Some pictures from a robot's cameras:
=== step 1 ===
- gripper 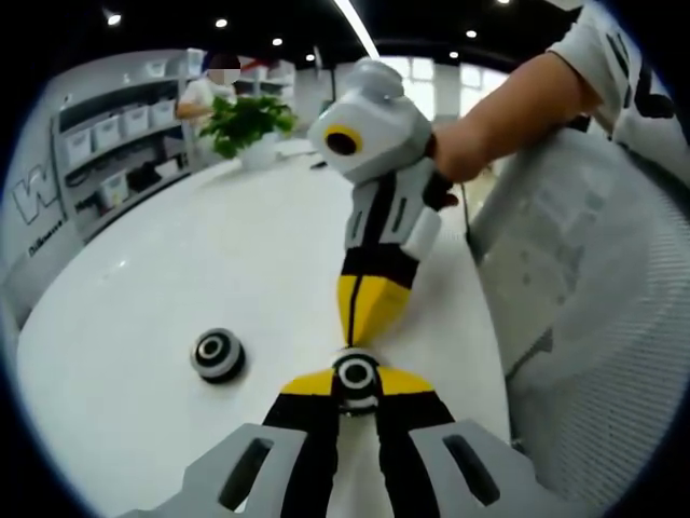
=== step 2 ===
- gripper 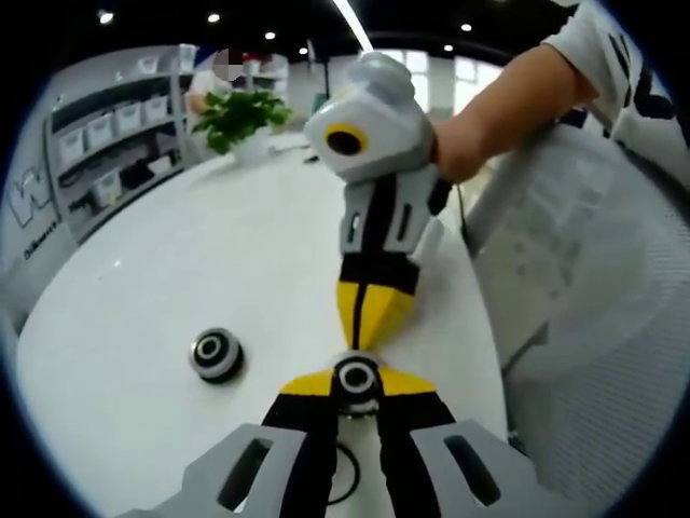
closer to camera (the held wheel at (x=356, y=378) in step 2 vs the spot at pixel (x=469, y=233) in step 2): the held wheel at (x=356, y=378) in step 2
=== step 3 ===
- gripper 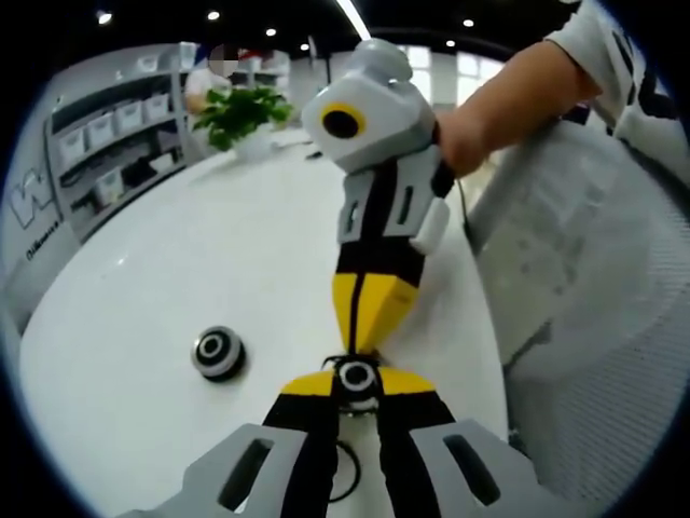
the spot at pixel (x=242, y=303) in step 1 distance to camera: 8 inches
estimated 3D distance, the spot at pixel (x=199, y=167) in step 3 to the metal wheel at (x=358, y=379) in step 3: 45 inches
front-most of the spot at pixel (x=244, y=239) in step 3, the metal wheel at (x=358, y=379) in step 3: the metal wheel at (x=358, y=379) in step 3
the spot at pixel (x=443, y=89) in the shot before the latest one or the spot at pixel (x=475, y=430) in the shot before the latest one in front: the spot at pixel (x=475, y=430) in the shot before the latest one
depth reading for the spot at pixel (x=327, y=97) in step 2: 65 inches
